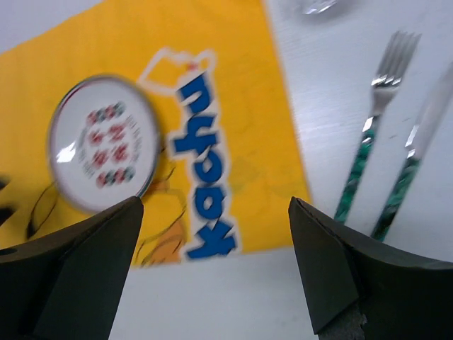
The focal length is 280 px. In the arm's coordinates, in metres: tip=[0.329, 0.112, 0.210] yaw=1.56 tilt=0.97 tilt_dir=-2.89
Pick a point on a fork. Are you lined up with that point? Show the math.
Fork: at (372, 133)
Spot straight below the gripper: (279, 193)
Gap right in the image ≈ 0.100 m
Gap up in the image ≈ 0.066 m
Image right, in the arm's axes = (cos(yaw), sin(yaw)) = (cos(1.56), sin(1.56)) = (0.011, 1.000)
Image up, in the arm's axes = (-sin(yaw), cos(yaw)) = (-1.000, 0.011)
Move = gap right × image right + gap up × image up = 0.100 × (0.011, 1.000) + 0.066 × (-1.000, 0.011) = (-0.065, 0.101) m
Goal = tip + move = (0.329, 0.112) + (-0.065, 0.101) = (0.264, 0.213) m
Distance to move = √((-0.065)² + 0.101²) = 0.120 m
Lined up (within 0.02 m)? 0.120 ≥ 0.02, so no
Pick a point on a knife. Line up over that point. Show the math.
Knife: at (414, 163)
Spot straight below the gripper: (279, 193)
Gap right in the image ≈ 0.140 m
Gap up in the image ≈ 0.034 m
Image right, in the arm's axes = (cos(yaw), sin(yaw)) = (cos(1.56), sin(1.56)) = (0.011, 1.000)
Image up, in the arm's axes = (-sin(yaw), cos(yaw)) = (-1.000, 0.011)
Move = gap right × image right + gap up × image up = 0.140 × (0.011, 1.000) + 0.034 × (-1.000, 0.011) = (-0.032, 0.140) m
Goal = tip + move = (0.329, 0.112) + (-0.032, 0.140) = (0.297, 0.252) m
Distance to move = √((-0.032)² + 0.140²) = 0.144 m
Lined up to begin with (within 0.02 m)? 0.144 ≥ 0.02, so no
